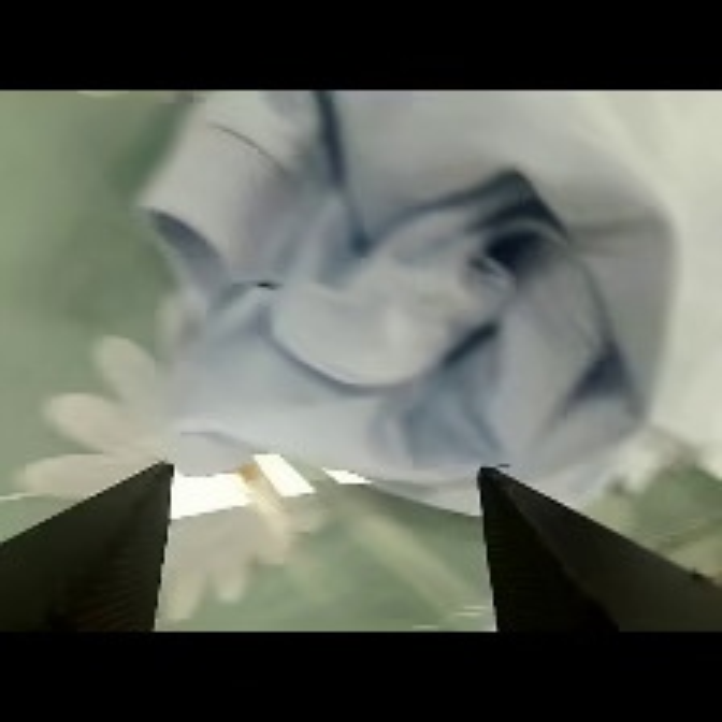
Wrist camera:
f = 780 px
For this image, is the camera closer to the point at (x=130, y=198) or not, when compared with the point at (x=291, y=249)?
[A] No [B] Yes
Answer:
B
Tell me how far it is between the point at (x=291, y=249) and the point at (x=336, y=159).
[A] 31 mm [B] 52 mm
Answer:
A
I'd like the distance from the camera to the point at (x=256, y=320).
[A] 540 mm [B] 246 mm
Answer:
B
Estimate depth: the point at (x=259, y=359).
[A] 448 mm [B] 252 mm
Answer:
B
